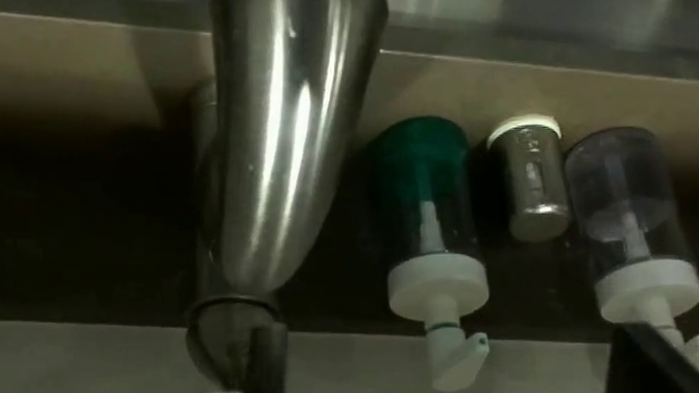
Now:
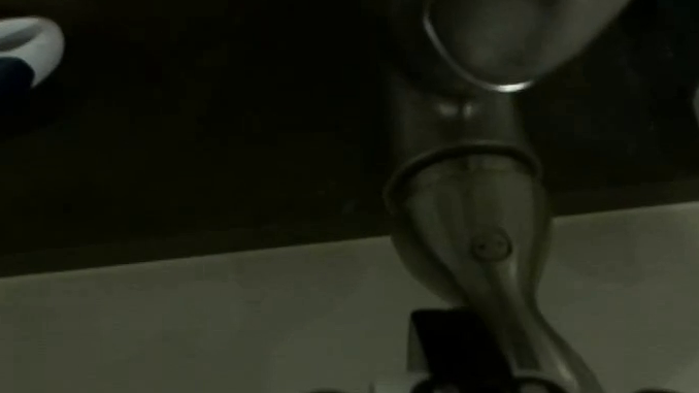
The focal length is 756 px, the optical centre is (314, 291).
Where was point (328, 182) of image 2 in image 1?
[156, 283]
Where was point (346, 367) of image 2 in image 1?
out of view
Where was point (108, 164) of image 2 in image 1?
out of view
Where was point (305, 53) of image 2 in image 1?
[154, 188]
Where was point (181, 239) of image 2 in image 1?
[40, 308]
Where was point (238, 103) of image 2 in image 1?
[99, 215]
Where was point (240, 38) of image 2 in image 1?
[108, 169]
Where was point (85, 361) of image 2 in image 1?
out of view
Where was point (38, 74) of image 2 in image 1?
out of view
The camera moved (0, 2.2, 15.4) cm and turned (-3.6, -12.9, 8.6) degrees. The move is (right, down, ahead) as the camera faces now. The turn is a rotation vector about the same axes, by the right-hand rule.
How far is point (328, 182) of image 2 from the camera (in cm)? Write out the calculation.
Same point in image 1: (156, 283)
Lens distortion: small
Without the rotation = (156, 283) rotated by (3.6, 12.9, -8.6) degrees = (325, 247)
Parallax in y = 247 - 182 = 65 px
Pixels from centre = 247 - 291 = -44 px
Depth = (focal length × move down - pixels from centre × move ahead) / parallax = (756 × 2.2 - (-44) × 15.4) / 65 = (1663.2 - (-677.6)) / 65 = 2340.8 / 65 = 36.0 cm
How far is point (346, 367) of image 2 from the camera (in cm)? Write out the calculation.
Same point in image 1: out of view, so can't triangulate
Depth by eye ≈ 33.2 cm
